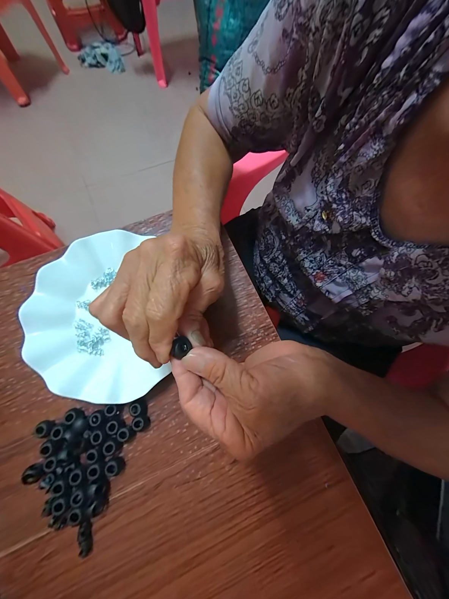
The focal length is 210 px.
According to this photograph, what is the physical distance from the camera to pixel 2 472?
0.211 meters

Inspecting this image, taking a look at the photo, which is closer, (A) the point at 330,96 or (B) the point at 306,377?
(B) the point at 306,377

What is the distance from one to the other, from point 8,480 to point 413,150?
45.2 centimetres

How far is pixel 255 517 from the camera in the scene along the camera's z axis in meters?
0.205

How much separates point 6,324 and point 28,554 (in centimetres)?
22.2

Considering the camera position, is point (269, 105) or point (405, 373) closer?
point (269, 105)

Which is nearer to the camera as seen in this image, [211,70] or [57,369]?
[57,369]

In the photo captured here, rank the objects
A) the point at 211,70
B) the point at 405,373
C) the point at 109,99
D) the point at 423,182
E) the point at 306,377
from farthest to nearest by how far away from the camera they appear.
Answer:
the point at 109,99 → the point at 211,70 → the point at 405,373 → the point at 423,182 → the point at 306,377

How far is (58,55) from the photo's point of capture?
47.11 inches

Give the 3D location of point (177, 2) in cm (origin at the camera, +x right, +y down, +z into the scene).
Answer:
(-22.1, -139.2, 100.4)

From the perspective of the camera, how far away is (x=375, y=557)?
20.0cm

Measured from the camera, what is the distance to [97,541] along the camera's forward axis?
197 mm

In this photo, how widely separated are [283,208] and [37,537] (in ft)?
1.375

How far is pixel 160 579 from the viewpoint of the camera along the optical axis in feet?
0.625

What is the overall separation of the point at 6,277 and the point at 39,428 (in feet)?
0.612

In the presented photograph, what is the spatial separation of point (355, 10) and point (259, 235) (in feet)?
0.788

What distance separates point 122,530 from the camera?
20.0 centimetres

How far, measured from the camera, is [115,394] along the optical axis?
0.213 meters

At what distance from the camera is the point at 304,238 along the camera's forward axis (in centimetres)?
25.3

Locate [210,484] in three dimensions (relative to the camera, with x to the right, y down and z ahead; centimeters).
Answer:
(-1.4, 18.3, 21.2)

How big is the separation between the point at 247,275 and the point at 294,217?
0.089 meters

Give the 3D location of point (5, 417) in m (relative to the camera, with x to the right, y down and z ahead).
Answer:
(-0.229, 0.123, 0.224)

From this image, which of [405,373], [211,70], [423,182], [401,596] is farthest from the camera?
[211,70]
